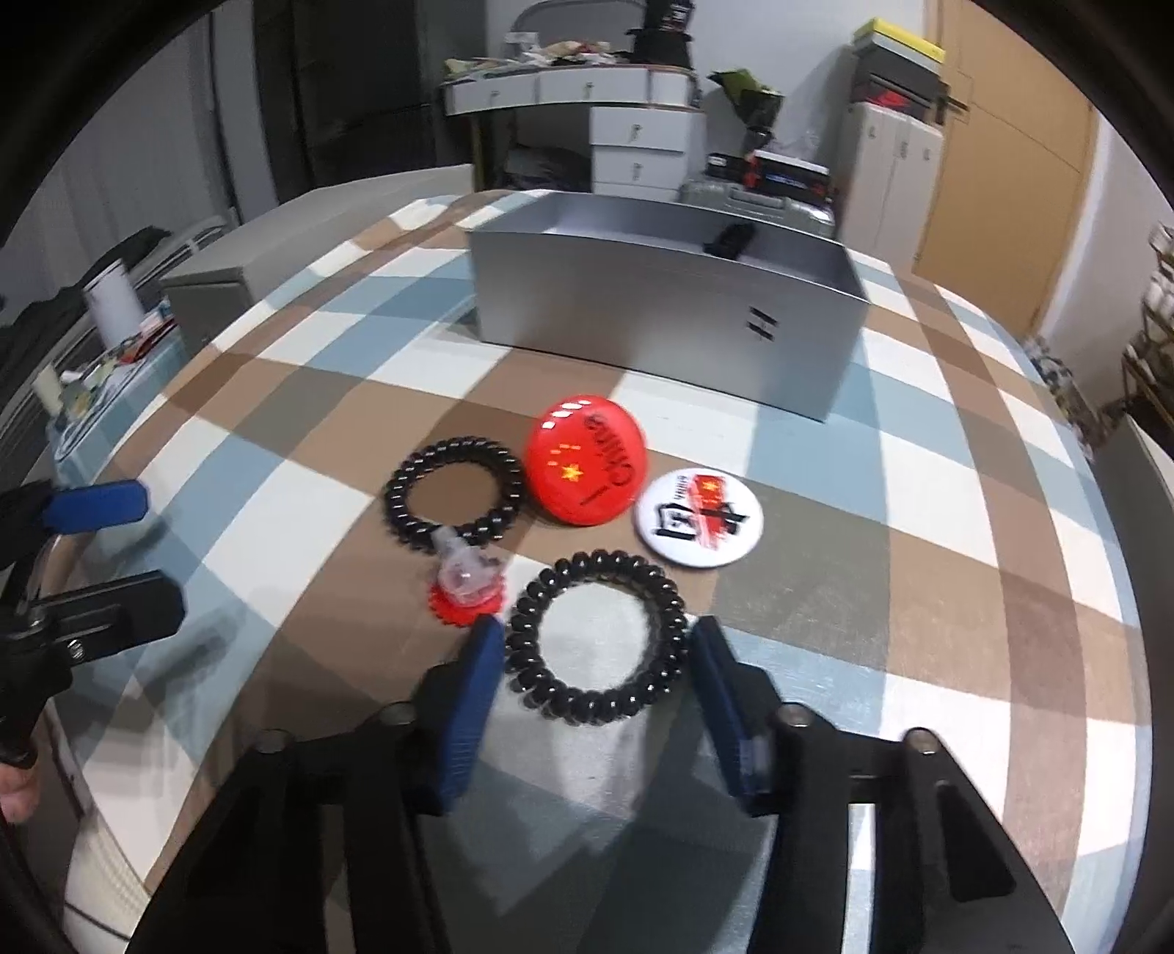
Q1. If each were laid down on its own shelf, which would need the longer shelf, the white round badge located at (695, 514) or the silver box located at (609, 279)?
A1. The silver box

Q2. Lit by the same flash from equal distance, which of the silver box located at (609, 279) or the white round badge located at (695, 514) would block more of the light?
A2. The silver box

